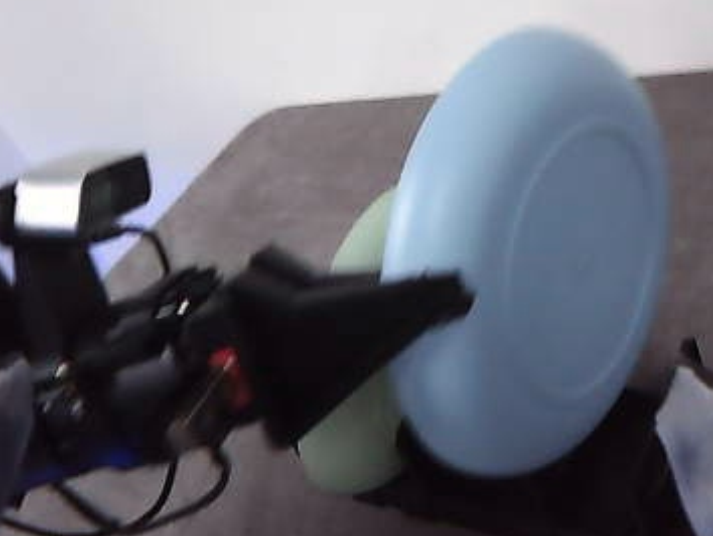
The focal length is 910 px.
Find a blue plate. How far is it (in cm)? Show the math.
Pixel: (534, 174)
Edge pixels: (480, 475), (568, 34)
Span in pixels = sqrt((568 - 480)^2 + (475 - 34)^2) = 450 px
True span: about 18.7 cm
Depth = focal length * true span / span in pixels = 910 * 18.7 / 450 = 37.8 cm
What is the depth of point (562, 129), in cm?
36.0
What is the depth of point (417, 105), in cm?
104.6
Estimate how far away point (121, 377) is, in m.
0.340
